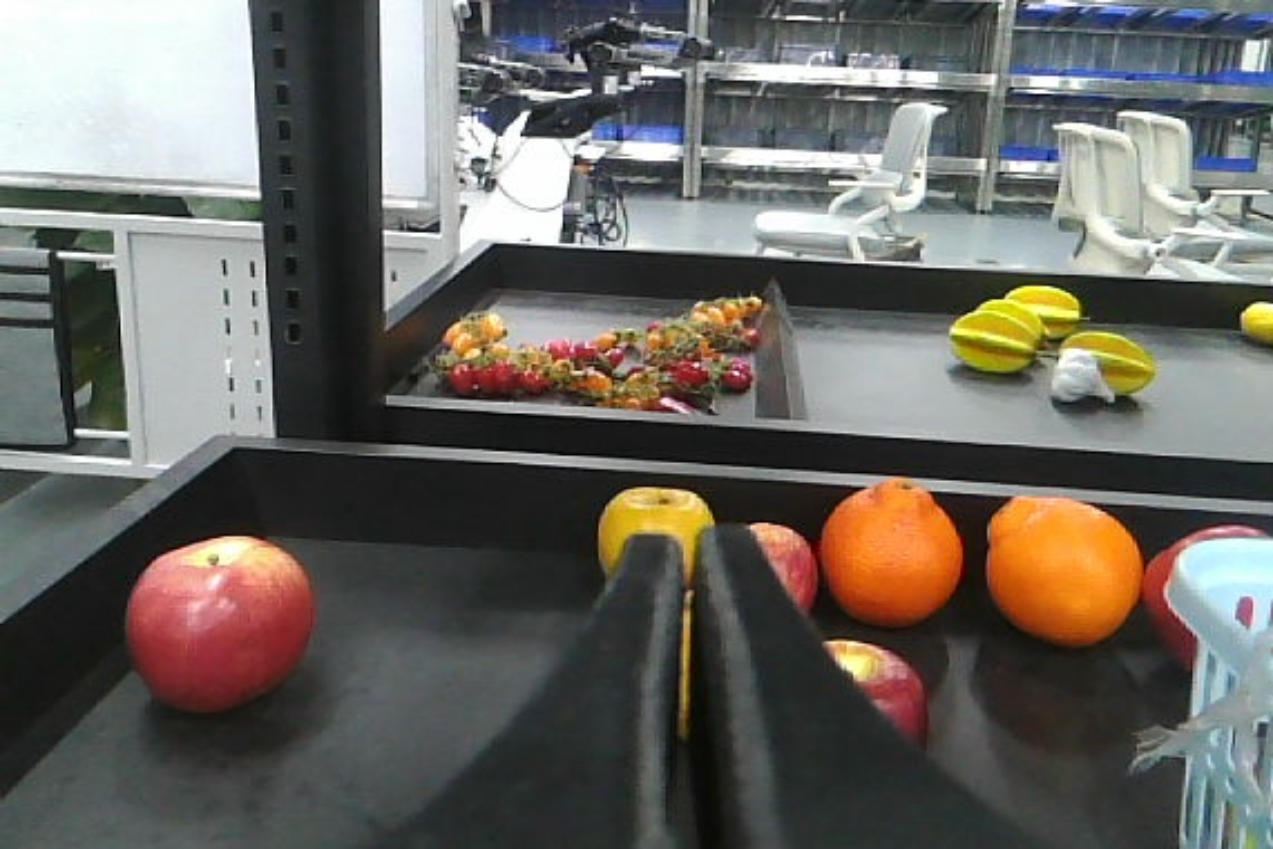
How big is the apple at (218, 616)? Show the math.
Real size ~ 8.9 cm
Edge pixels: (198, 544), (244, 703)
Size in pixels = sqrt((244 - 198)**2 + (703 - 544)**2) = 166 px
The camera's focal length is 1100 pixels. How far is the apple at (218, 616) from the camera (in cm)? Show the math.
Distance from the camera = focal length * real size / size in pixels = 1100 * 8.9 / 166 = 59.0 cm
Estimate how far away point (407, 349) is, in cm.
114.6
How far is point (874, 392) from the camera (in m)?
1.204
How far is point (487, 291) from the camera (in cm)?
151.5
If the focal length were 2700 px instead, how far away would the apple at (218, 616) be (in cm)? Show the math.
Distance from the camera = focal length * real size / size in pixels = 2700 * 8.9 / 166 = 144.8 cm
